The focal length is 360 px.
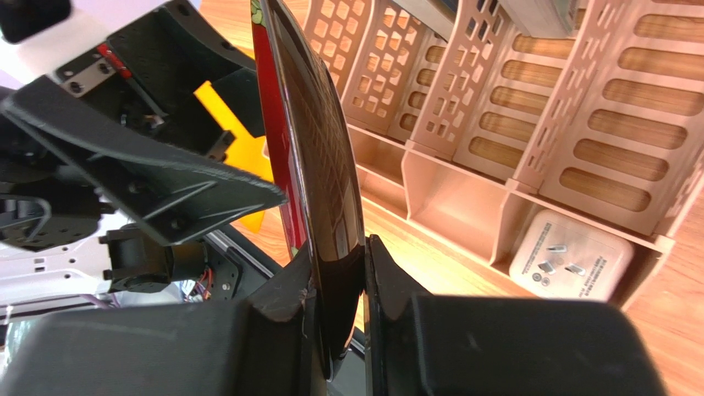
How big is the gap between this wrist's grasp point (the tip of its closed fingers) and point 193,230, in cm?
7.5

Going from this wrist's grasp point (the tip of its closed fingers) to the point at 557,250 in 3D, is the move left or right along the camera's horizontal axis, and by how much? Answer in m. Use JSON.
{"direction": "right", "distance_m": 0.137}

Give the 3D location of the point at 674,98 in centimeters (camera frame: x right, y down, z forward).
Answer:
(22.7, -6.8, 24.3)

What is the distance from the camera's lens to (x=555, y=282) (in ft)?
0.750

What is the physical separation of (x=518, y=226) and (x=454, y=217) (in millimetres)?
62

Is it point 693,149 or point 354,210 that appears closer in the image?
point 354,210

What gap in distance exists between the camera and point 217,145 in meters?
0.189

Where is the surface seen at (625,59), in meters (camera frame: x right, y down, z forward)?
(0.206, -0.102, 0.260)

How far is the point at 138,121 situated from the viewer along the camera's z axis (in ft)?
0.571

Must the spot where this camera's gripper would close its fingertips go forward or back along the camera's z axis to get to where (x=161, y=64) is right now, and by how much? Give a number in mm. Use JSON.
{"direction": "forward", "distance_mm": 41}

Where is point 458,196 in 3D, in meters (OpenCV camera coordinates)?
(0.098, 0.000, 0.311)

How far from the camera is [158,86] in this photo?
184 mm

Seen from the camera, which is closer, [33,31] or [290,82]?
[290,82]

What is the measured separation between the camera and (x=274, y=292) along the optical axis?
8.3 cm

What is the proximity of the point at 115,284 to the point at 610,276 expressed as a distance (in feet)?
1.670

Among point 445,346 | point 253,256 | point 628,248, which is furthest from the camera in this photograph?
point 253,256

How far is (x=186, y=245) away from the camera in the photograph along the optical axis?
0.541 metres

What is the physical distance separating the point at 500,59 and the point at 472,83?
1.52 inches

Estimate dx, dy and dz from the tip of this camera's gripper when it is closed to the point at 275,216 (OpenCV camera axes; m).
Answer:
(-0.097, 0.011, 0.339)

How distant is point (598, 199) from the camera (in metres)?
0.265

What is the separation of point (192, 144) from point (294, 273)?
120 millimetres

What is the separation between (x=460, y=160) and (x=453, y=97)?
6.1 centimetres

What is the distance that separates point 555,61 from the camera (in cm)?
28.7

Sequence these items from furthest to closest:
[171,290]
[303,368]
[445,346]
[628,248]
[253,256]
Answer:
[171,290] → [253,256] → [628,248] → [303,368] → [445,346]

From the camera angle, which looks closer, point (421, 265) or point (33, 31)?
point (33, 31)

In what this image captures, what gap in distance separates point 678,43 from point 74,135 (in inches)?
14.15

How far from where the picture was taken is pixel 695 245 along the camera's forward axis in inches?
9.22
